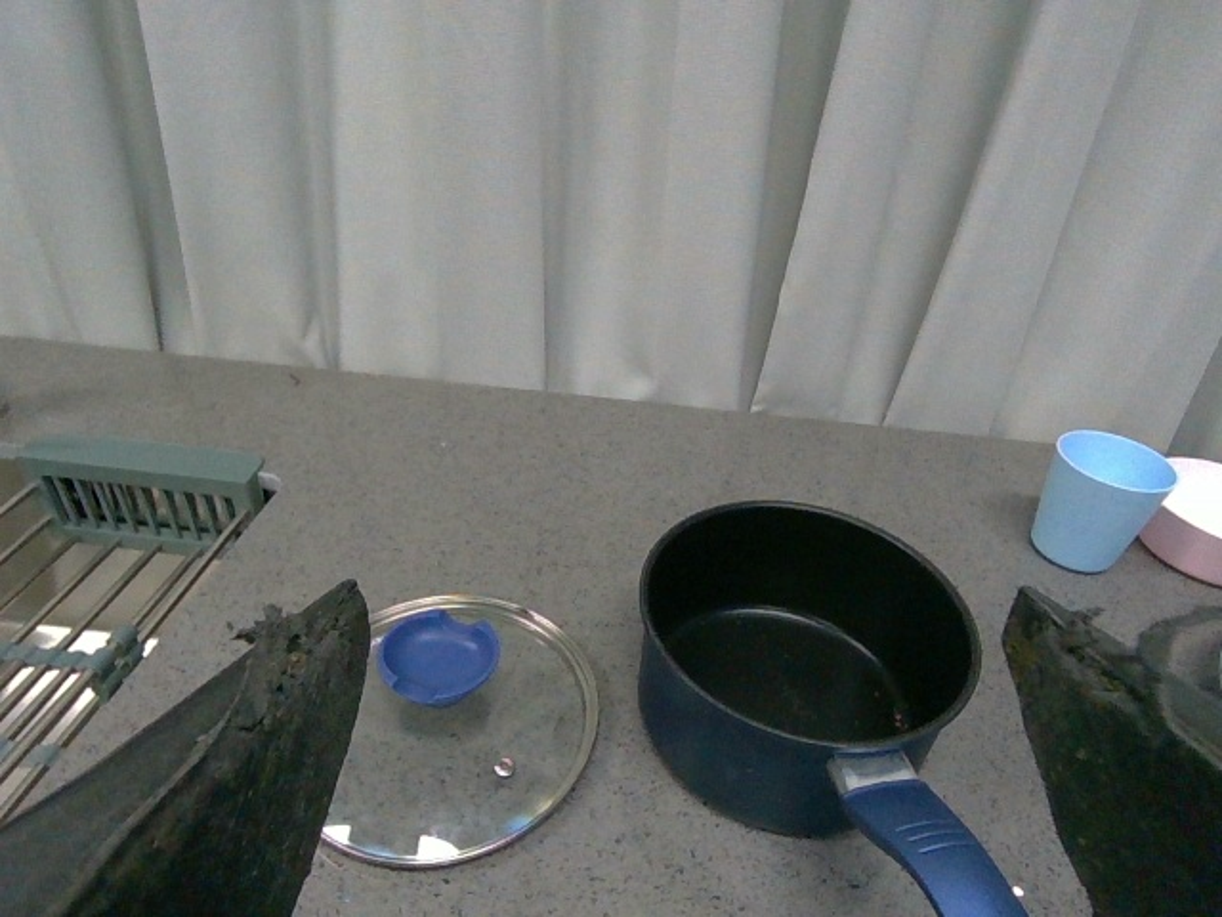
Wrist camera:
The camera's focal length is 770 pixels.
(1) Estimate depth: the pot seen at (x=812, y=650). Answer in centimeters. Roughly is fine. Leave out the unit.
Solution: 46
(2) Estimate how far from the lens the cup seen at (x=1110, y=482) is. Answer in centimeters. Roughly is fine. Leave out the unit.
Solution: 51
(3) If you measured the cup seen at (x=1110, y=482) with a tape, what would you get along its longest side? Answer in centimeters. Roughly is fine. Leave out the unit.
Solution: 10
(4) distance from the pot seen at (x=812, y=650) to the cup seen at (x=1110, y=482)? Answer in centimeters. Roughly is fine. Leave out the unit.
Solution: 24
